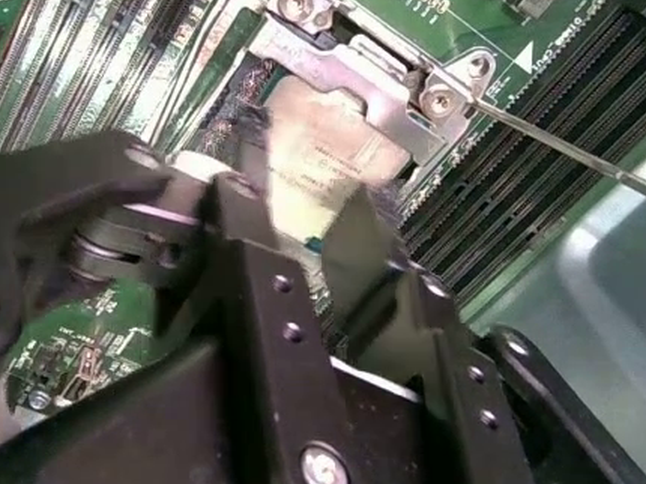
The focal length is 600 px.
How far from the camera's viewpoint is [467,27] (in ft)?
0.511

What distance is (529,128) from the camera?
0.471ft

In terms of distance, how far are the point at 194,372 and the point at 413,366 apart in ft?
0.140

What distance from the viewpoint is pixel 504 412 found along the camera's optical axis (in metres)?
0.093

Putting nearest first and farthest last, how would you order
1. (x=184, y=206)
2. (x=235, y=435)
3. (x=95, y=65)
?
(x=235, y=435) < (x=184, y=206) < (x=95, y=65)

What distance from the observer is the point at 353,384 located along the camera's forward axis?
0.294 feet

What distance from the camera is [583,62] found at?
162 millimetres

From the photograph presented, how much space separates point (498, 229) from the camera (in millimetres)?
192

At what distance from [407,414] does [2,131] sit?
12.7 cm

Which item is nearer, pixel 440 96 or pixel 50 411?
pixel 440 96

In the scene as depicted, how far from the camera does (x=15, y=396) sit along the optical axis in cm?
21.1

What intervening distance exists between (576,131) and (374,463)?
130 mm

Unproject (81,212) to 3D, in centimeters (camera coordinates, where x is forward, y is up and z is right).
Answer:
(8.9, 0.5, -3.7)

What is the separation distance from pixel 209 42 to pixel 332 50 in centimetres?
3.1

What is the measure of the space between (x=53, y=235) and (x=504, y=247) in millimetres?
147

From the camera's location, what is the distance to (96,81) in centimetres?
14.8

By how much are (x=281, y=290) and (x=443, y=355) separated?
0.030m

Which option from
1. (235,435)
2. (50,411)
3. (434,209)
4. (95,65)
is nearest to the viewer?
(235,435)

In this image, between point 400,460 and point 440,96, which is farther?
point 440,96

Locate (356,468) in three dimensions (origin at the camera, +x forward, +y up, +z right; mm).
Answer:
(67, -25, 4)

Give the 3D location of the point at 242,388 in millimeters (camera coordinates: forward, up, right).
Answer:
(72, -18, -10)

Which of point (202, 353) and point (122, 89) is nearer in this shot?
point (202, 353)

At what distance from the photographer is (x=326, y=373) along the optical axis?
7.7cm
